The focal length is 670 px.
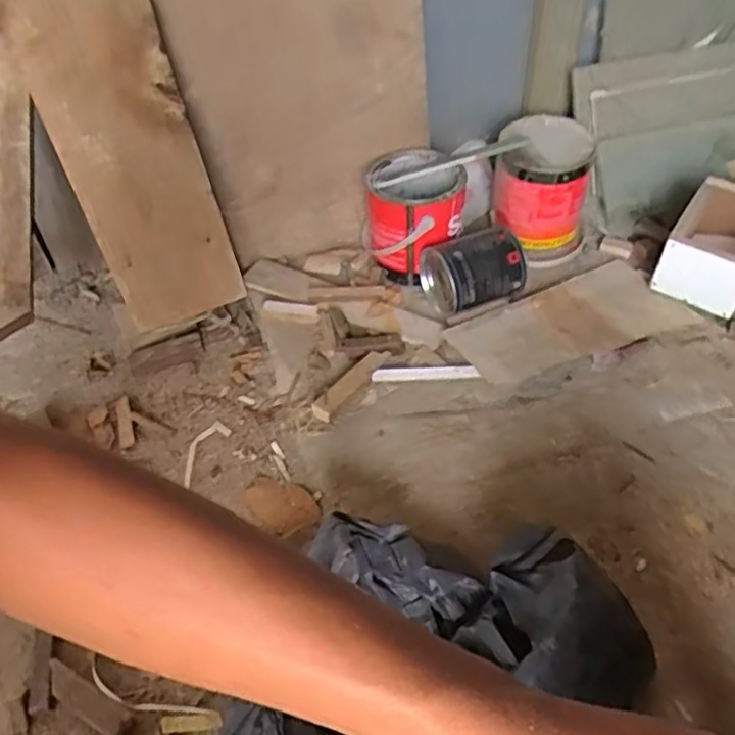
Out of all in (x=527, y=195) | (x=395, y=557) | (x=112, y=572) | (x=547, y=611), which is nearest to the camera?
(x=112, y=572)

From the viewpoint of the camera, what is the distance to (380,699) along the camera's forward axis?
25.0cm

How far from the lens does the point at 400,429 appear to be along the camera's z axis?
2.925 ft

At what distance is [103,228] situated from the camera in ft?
3.13

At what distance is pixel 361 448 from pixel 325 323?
0.23 m

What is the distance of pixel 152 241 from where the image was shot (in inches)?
38.87

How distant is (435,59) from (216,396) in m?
0.62

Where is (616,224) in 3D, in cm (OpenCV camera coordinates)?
(41.9, -24.2, 113.5)

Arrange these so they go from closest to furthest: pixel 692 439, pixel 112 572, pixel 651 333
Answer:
1. pixel 112 572
2. pixel 692 439
3. pixel 651 333

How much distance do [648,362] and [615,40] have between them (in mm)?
588

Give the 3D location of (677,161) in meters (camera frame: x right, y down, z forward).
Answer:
(0.533, -0.354, 1.157)

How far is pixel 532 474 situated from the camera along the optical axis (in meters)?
0.82

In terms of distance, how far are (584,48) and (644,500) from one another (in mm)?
782

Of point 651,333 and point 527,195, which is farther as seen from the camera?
point 527,195

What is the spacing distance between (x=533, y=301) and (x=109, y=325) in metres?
0.67

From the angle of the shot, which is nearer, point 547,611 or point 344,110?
point 547,611

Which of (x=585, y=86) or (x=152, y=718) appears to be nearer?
(x=152, y=718)

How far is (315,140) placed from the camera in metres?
1.04

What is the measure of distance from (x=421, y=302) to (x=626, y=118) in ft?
1.56

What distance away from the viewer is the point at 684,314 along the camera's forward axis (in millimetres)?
1003

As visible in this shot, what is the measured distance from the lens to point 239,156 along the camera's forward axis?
1124mm

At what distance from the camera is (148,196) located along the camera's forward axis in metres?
0.96

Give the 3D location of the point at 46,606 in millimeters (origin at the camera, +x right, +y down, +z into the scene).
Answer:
(-112, 84, 235)
